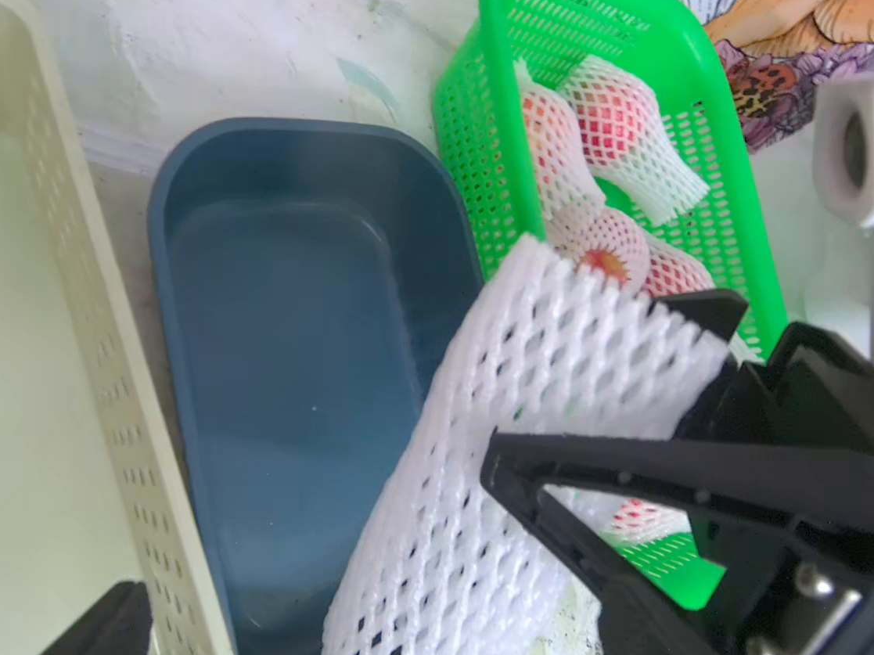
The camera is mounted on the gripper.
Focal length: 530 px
### distance camera the blue tub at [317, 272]
30.1 cm.

### From the wrist camera, does the blue tub show up left or right of the gripper?
Left.

